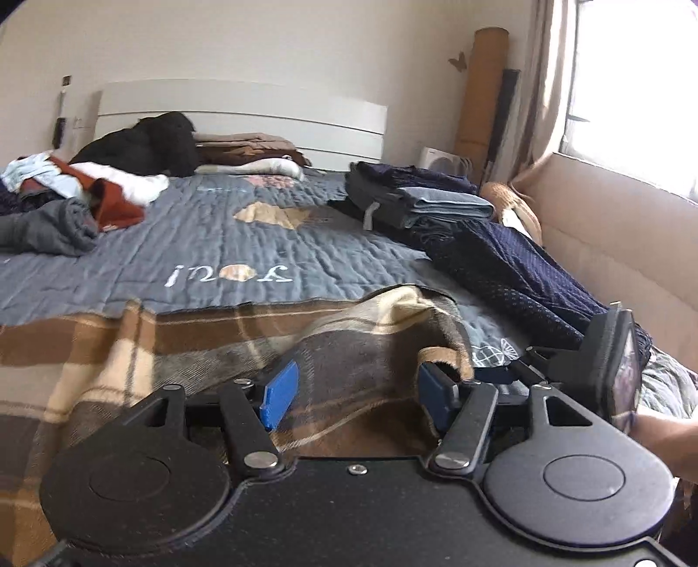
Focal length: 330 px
Determine whether the dark dotted garment at (524, 274) is positioned at a distance of less than 100 cm from the camera. (Y/N) Y
Determine whether the headboard at (244, 113) is positioned at a distance of less than 330 cm from the camera. (Y/N) Y
Determine whether the brown plaid garment at (131, 350) is positioned at a distance of less than 10 cm from the camera. (Y/N) N
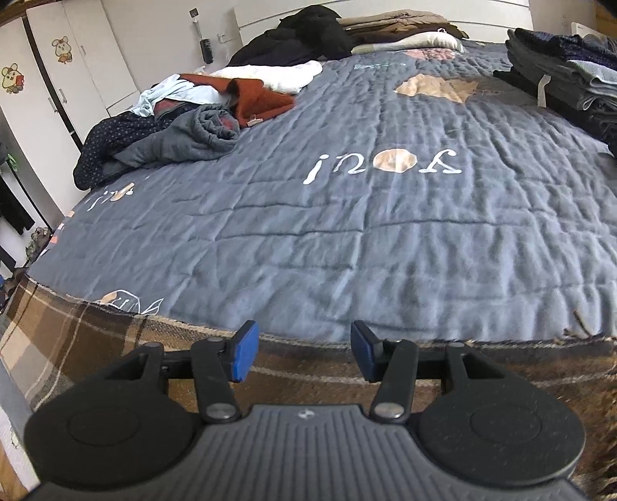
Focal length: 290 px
Determine whether the brown plaid cloth at (96, 339) is positioned at a distance of less than 60 cm from the camera. (Y/N) Y
Determine whether the surface at (303, 95) is positioned at a distance of less than 40 cm from the camera. (Y/N) N
Determine whether the grey-blue quilt at (347, 239) is positioned at a distance of less than 10 cm from the camera. (Y/N) N
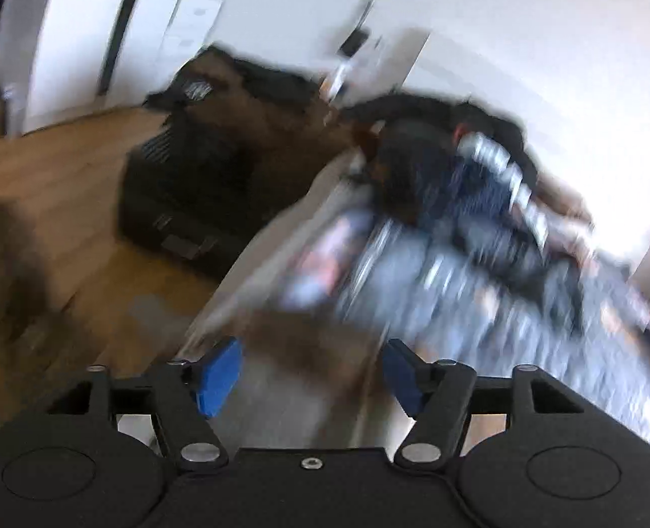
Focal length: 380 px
Determine whether the wooden floor at (51, 223) is positioned at a distance of less than 50 cm from the camera. (Y/N) N
Determine whether the surface at (193, 481) is positioned at a distance of less than 4 cm from the camera. (Y/N) N
Determine whether the surface at (87, 17) is positioned at a distance of less than 50 cm from the camera. (Y/N) N
